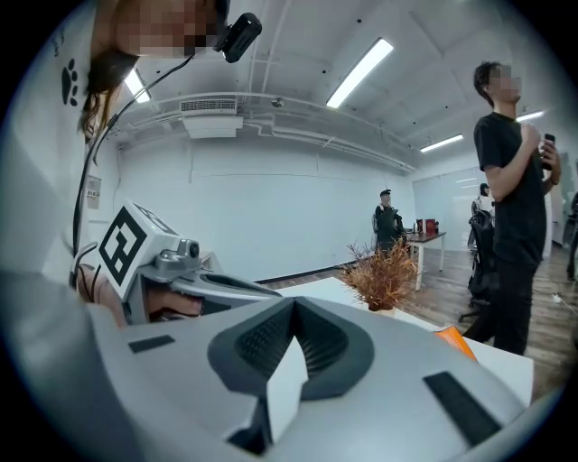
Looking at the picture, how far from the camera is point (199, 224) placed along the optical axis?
7.126 ft

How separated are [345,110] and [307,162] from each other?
1725mm

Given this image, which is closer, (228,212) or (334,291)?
(334,291)

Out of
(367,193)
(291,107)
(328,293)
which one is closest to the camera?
(328,293)

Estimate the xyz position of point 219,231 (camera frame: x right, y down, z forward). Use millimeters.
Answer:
(-1299, 48, 2284)

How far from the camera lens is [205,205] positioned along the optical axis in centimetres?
220.2

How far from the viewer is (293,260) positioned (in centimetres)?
271.7

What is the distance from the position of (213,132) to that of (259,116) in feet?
2.843

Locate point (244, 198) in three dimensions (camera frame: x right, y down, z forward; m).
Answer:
(-0.882, -0.568, 2.403)

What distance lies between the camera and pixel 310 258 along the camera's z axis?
9.303ft

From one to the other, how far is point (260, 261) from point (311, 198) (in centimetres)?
162.2

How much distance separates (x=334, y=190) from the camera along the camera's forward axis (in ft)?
9.777

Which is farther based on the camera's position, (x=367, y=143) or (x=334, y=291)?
(x=367, y=143)

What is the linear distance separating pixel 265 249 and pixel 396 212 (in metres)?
2.175

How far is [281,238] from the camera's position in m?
2.630

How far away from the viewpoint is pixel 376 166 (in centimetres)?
347.5

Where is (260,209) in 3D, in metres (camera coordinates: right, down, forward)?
(-0.591, -0.356, 2.496)

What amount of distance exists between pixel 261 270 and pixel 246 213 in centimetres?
111.8

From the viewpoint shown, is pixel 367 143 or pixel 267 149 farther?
pixel 367 143

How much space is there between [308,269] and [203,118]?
338.1 centimetres

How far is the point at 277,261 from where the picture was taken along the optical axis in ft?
8.593

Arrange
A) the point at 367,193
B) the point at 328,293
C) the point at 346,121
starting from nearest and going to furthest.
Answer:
the point at 328,293 → the point at 346,121 → the point at 367,193

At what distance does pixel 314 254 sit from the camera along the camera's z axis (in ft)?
9.401
